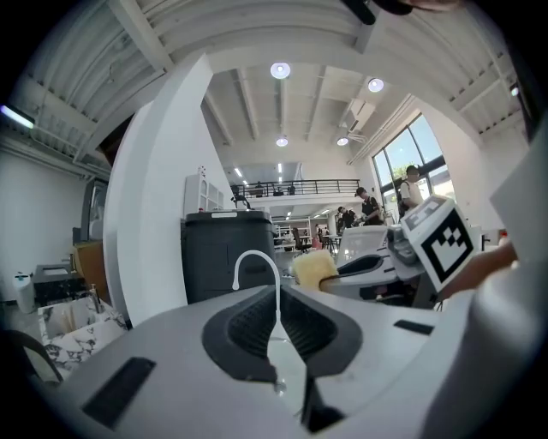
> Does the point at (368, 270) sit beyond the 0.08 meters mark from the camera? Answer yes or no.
yes
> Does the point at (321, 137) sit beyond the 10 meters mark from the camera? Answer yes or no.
no
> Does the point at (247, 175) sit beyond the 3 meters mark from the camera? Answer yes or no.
yes
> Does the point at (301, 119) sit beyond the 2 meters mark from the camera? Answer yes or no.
yes
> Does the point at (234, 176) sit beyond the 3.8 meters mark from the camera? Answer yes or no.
yes
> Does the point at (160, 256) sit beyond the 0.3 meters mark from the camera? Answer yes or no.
yes
